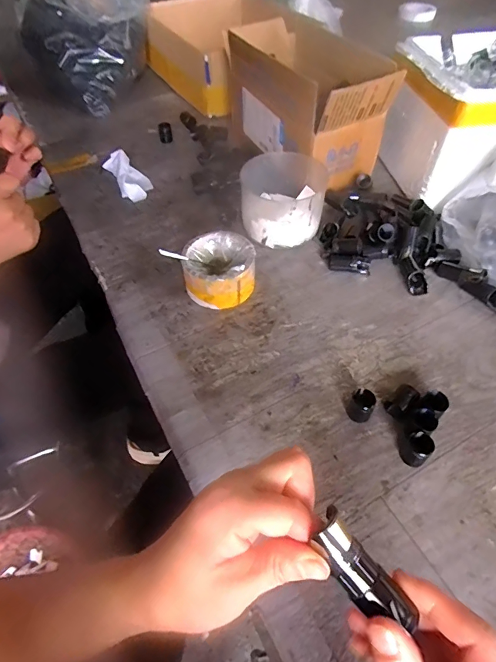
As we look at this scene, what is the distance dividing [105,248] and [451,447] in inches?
19.10

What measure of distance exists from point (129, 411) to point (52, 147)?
0.738m

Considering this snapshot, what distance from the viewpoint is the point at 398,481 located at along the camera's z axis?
0.359m

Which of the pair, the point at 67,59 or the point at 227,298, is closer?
the point at 227,298

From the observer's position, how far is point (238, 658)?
0.903m

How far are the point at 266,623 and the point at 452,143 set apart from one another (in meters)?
0.553

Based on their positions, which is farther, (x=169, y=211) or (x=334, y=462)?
(x=169, y=211)

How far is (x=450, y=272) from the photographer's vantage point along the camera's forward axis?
504 mm

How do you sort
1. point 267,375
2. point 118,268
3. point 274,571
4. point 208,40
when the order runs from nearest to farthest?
point 274,571, point 267,375, point 118,268, point 208,40

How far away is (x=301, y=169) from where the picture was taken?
0.578m

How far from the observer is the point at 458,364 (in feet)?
1.418

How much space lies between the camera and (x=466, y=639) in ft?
0.616

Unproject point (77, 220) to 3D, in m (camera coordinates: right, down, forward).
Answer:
(-0.257, -0.167, 0.613)

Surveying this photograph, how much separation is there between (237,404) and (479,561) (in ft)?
0.780

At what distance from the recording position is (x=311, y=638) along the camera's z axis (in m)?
0.292

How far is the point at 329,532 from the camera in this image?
0.666 feet

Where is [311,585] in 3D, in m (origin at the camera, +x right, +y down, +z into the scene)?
(0.049, 0.198, 0.314)

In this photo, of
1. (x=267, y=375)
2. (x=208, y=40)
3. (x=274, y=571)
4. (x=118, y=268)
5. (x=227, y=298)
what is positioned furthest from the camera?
(x=208, y=40)

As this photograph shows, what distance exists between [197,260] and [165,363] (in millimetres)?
138

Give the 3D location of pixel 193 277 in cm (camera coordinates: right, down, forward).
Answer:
(-6.2, -6.1, 46.1)

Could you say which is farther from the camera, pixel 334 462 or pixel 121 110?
pixel 121 110

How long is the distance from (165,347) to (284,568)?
11.40 inches

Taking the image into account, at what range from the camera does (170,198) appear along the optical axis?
631 mm
